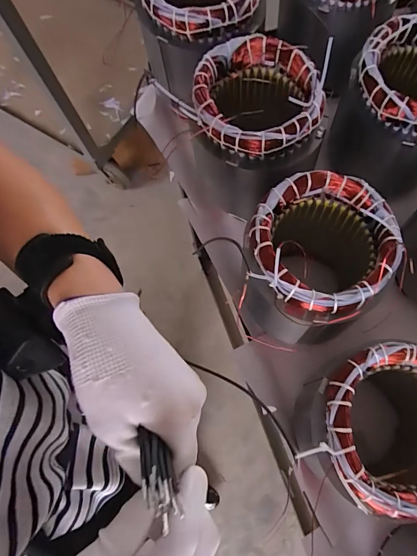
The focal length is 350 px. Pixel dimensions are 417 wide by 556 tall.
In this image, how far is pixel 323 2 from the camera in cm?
47.4

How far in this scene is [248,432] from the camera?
47.05 inches

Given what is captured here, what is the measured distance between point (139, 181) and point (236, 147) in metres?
1.224

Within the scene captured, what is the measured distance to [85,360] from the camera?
0.207 meters

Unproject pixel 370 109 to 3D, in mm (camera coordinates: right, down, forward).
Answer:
(192, -193, 414)

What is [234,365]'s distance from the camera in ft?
4.249

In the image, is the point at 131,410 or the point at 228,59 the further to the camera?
the point at 228,59

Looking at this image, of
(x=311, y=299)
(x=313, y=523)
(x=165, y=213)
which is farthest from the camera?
(x=165, y=213)

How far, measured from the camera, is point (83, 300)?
0.714ft

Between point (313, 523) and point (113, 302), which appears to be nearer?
point (113, 302)

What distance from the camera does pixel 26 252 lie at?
25.0 cm

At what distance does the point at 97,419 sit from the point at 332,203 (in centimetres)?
29.9

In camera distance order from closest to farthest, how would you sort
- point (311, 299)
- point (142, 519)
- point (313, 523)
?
point (142, 519)
point (311, 299)
point (313, 523)

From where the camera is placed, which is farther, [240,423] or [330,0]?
[240,423]

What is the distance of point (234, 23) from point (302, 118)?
6.28 inches

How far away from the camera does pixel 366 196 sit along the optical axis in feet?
1.105

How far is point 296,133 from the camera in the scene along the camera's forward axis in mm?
374

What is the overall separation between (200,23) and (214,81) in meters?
0.066

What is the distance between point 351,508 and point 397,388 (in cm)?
15.9

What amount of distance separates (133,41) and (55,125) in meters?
0.446

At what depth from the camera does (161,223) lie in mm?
1467

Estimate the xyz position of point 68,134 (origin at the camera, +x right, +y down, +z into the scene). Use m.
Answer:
(-0.481, -0.496, 1.442)

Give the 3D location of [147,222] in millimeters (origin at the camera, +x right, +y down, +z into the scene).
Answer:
(-226, -202, 1498)
